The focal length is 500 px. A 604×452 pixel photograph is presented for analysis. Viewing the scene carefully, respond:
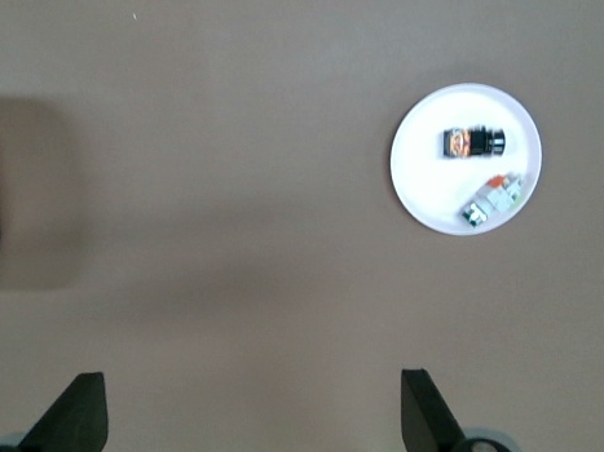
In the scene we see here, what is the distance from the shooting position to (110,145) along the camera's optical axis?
62.6 cm

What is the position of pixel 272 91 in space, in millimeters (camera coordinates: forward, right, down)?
(615, -37, -169)

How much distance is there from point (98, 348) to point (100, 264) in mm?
119

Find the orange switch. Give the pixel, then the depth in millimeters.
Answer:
[474,140], 602 millimeters

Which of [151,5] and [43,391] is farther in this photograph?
[43,391]

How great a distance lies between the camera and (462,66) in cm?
61.2

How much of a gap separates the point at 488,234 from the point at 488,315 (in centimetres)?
11.1

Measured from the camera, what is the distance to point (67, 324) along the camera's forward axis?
0.676m

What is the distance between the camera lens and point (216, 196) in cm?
64.2

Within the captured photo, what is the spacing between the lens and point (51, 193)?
63.8 cm

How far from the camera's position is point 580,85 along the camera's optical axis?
0.618m

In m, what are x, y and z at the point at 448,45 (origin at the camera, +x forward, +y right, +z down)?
(0.607, 0.179, -0.222)

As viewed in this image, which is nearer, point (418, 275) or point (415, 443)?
point (415, 443)

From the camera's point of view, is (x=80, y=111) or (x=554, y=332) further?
(x=554, y=332)

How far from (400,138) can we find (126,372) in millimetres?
483

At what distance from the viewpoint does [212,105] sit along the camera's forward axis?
61.7 centimetres

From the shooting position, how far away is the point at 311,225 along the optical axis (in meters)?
0.650

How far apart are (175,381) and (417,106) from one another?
48.6cm

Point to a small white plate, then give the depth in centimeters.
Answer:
(424, 177), 63.4 centimeters
